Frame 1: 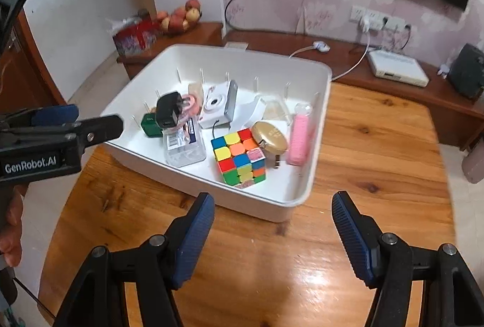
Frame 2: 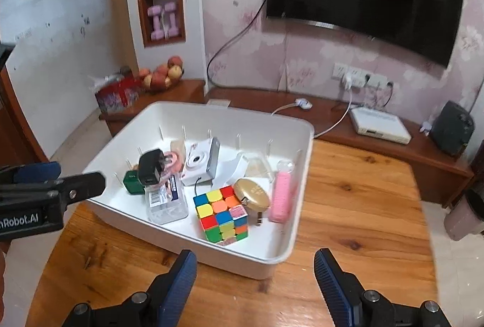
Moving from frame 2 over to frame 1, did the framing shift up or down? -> Down.
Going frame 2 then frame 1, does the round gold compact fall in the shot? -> No.
